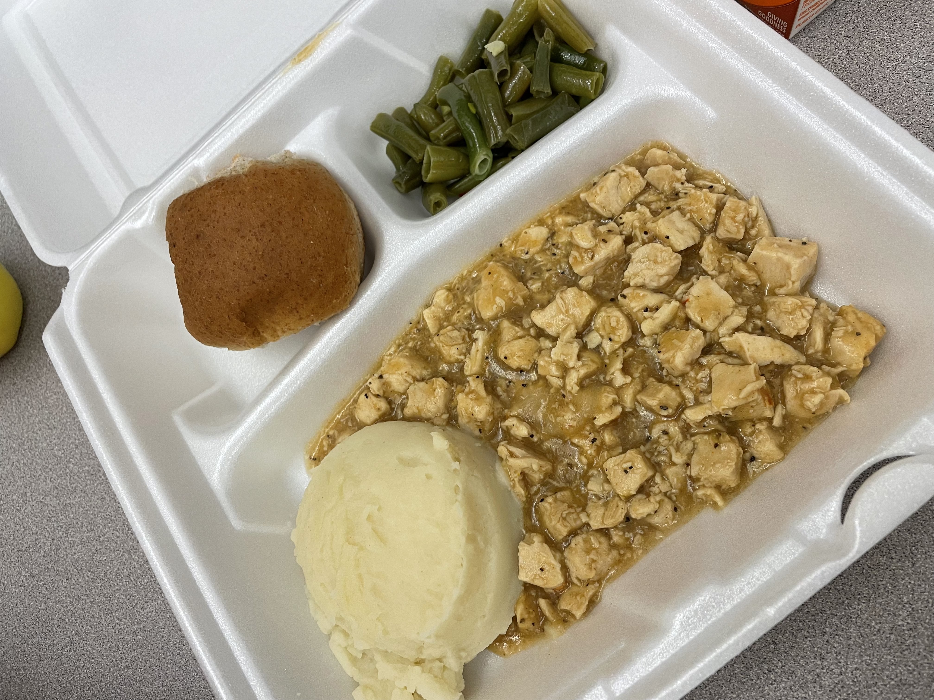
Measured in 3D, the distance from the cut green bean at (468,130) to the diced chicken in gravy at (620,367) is 3.7 in.
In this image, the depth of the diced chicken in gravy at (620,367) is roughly 9.2 in.
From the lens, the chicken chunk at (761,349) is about 8.7 in away.
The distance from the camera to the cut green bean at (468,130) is 10.4 in.
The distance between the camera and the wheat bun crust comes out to 9.7 in.
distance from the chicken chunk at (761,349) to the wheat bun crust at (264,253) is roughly 5.8 in
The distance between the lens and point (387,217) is 10.6 in.
